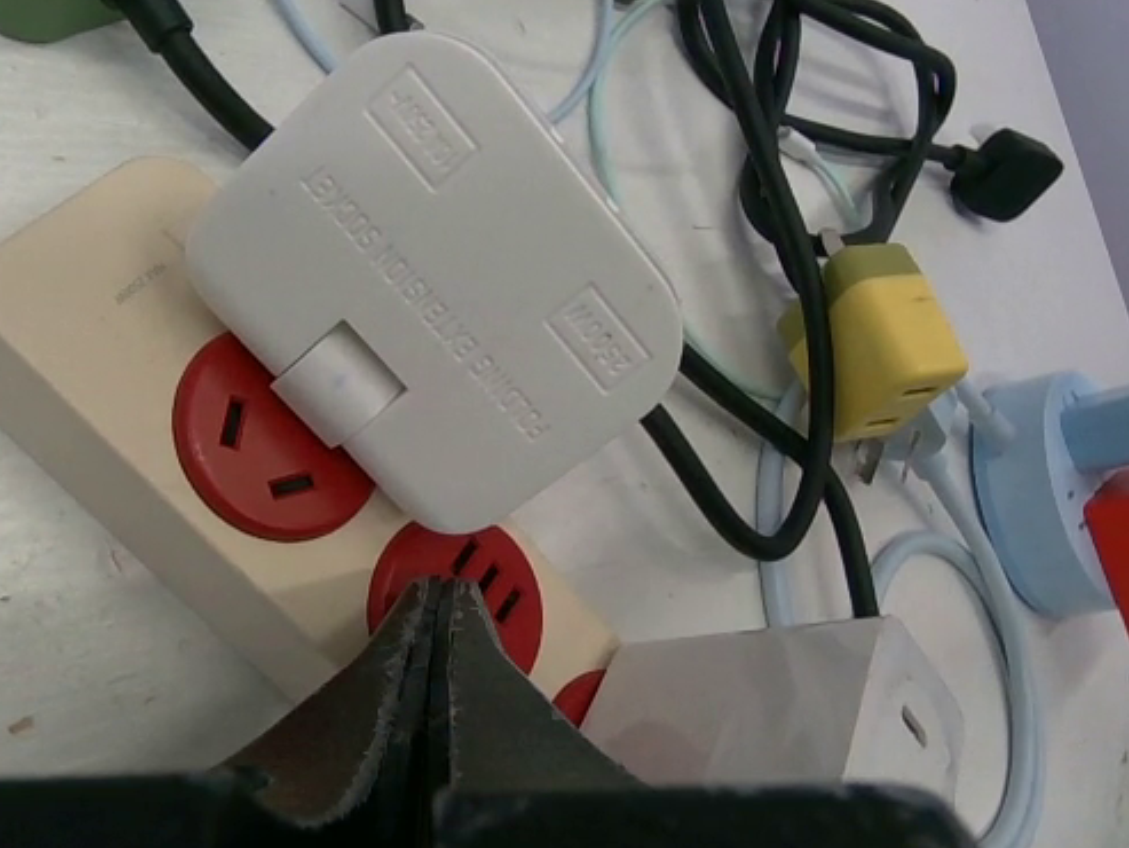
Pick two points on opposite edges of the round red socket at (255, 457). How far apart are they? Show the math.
Physical size ≈ 3.3 cm
Endpoints: (181, 379), (328, 533)
Apparent size = √((328 - 181)² + (533 - 379)²) = 213 px
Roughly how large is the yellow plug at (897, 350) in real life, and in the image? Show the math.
Physical size ≈ 5.1 cm
Endpoints: (888, 245), (904, 423)
Apparent size = √((904 - 888)² + (423 - 245)²) = 179 px
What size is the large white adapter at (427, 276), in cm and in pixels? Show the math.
Physical size ≈ 6.2 cm
Endpoints: (296, 112), (576, 462)
Apparent size = √((576 - 296)² + (462 - 112)²) = 448 px
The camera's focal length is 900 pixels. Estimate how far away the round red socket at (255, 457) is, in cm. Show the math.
Depth = focal length · physical size / apparent size = 900 · 3.3 / 213 = 13.9 cm
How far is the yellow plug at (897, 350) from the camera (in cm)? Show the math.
Depth = focal length · physical size / apparent size = 900 · 5.1 / 179 = 25.6 cm
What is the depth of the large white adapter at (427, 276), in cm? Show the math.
Depth = focal length · physical size / apparent size = 900 · 6.2 / 448 = 12.5 cm
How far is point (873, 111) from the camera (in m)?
0.37
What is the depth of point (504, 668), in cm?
10.6
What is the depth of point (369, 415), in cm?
13.2
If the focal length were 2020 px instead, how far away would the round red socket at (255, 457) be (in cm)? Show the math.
Depth = focal length · physical size / apparent size = 2020 · 3.3 / 213 = 31.3 cm
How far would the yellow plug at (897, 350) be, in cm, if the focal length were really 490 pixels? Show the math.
Depth = focal length · physical size / apparent size = 490 · 5.1 / 179 = 14.0 cm
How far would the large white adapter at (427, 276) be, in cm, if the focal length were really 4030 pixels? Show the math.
Depth = focal length · physical size / apparent size = 4030 · 6.2 / 448 = 55.8 cm
